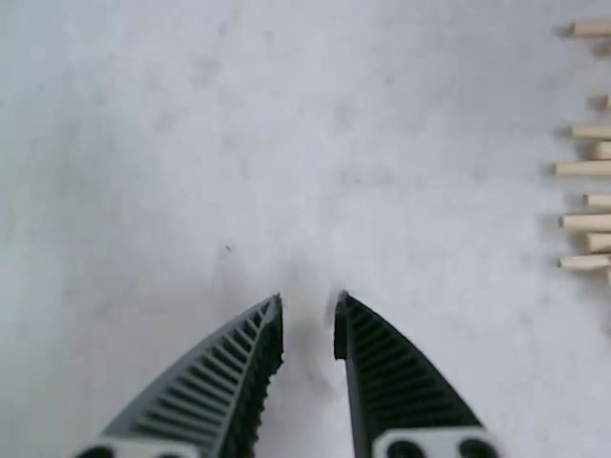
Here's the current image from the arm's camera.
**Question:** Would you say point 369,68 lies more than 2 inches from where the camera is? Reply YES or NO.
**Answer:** YES

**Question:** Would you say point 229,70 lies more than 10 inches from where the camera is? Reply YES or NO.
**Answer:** NO

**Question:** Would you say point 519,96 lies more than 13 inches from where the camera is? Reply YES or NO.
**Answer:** NO

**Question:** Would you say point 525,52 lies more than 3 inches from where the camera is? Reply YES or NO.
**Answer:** YES

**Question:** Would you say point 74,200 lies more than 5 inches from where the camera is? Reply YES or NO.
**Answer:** YES

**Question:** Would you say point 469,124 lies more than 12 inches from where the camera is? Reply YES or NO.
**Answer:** NO

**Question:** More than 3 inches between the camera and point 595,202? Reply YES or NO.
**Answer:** YES

